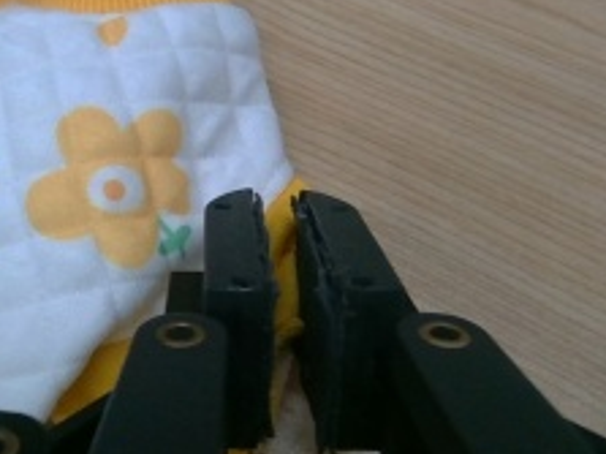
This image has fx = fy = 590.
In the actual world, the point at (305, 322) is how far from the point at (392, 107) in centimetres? Somewhere around 6.6 centimetres.
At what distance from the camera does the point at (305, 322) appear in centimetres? Around 8.8 centimetres.
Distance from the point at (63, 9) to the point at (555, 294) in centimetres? Around 10.9 centimetres.
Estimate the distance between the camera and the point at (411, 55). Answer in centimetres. About 14.4 centimetres from the camera.
